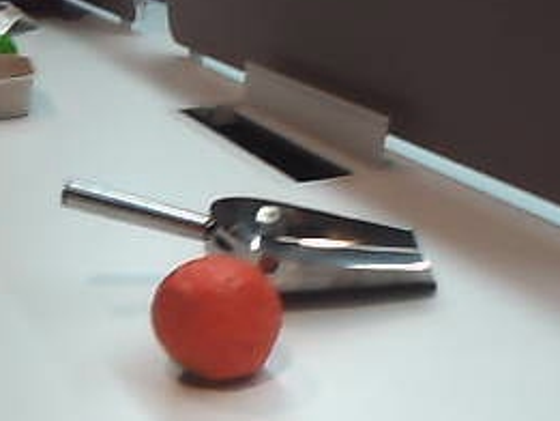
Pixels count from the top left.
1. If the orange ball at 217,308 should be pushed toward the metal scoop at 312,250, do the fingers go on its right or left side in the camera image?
left
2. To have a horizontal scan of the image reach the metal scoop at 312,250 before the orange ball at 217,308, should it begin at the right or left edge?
right
